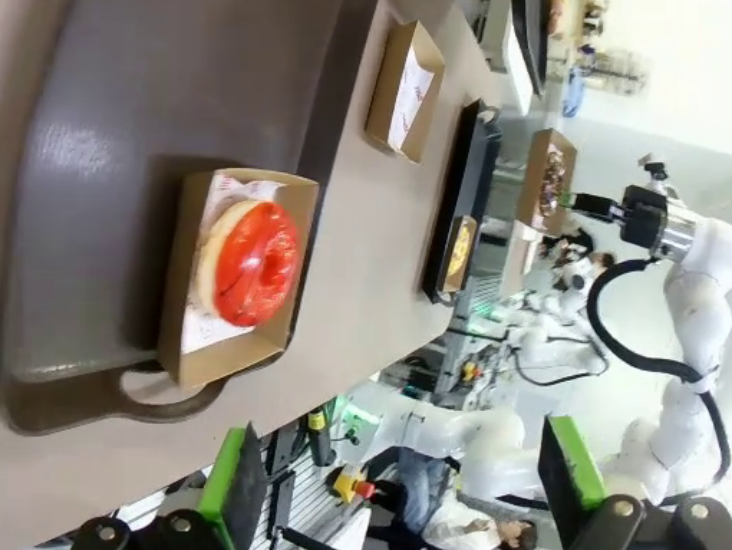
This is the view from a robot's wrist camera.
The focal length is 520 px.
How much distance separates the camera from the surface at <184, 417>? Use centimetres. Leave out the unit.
32.2

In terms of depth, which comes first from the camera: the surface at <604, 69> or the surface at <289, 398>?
surface at <289, 398>

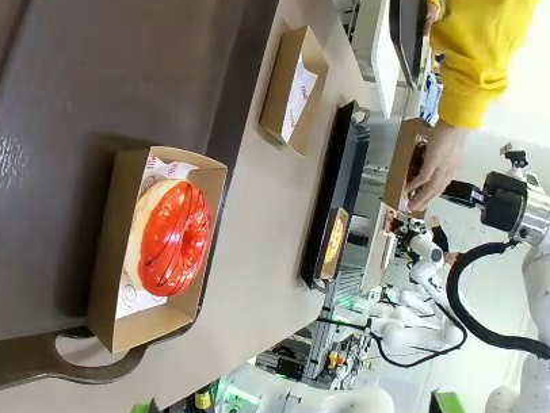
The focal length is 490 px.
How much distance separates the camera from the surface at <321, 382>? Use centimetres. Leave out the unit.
267.3

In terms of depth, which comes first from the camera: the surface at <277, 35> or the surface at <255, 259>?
surface at <277, 35>

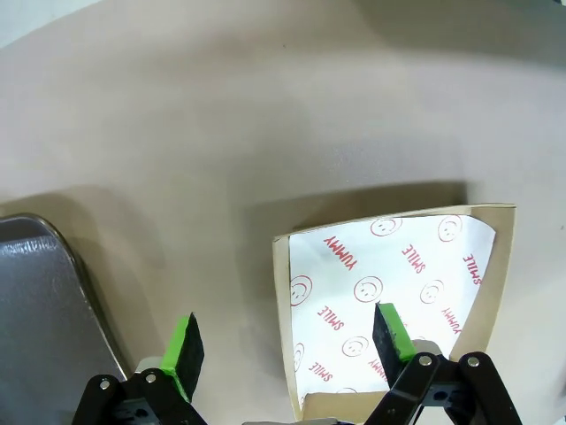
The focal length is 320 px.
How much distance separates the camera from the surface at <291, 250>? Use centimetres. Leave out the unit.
16.2

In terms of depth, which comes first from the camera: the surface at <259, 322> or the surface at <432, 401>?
surface at <432, 401>

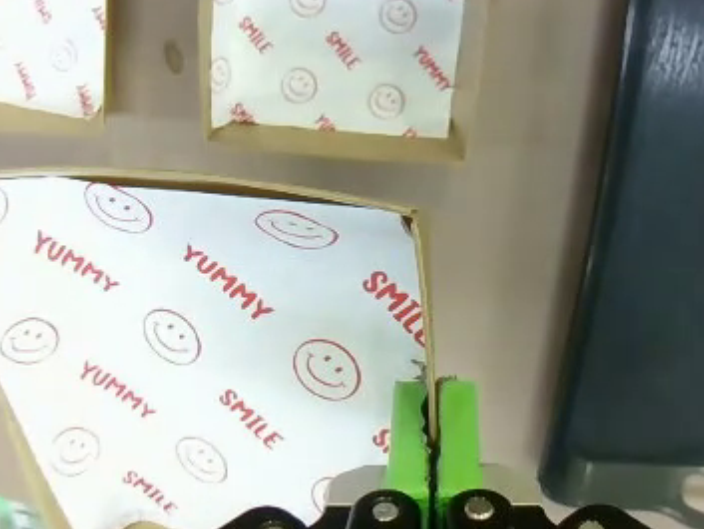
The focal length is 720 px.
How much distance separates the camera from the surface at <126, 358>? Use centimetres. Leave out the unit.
16.4

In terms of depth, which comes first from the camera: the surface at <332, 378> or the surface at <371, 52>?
surface at <332, 378>

